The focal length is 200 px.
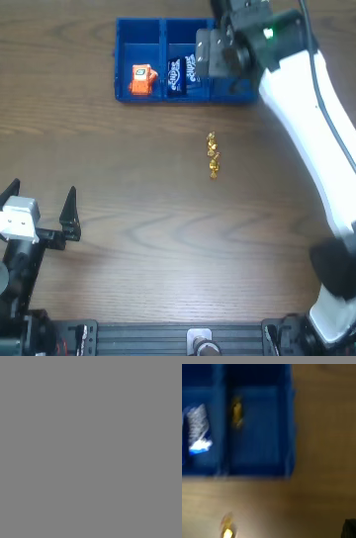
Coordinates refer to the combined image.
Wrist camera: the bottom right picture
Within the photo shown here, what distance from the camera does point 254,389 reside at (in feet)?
1.170

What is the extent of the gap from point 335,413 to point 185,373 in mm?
260

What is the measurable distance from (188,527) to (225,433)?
17.0 cm

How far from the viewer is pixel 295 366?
1.234 ft

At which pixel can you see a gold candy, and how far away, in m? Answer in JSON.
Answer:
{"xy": [236, 411], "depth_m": 0.342}

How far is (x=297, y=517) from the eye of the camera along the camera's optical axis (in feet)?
1.107

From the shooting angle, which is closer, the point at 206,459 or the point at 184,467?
the point at 184,467

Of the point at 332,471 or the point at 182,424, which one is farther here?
the point at 332,471

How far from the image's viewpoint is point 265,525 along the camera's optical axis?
329 mm

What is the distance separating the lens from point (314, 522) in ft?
1.115

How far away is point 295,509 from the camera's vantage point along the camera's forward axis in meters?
0.339

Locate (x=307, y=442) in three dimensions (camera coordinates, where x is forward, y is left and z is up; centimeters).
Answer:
(35.8, -6.5, 1.5)

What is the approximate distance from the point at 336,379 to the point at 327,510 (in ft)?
0.765

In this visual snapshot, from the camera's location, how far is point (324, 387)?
377mm

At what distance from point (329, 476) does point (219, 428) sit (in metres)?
0.205

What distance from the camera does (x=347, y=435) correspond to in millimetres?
369

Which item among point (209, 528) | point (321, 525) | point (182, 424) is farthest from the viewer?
point (321, 525)

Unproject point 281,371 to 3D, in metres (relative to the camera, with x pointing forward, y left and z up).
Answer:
(0.312, -0.018, 0.119)
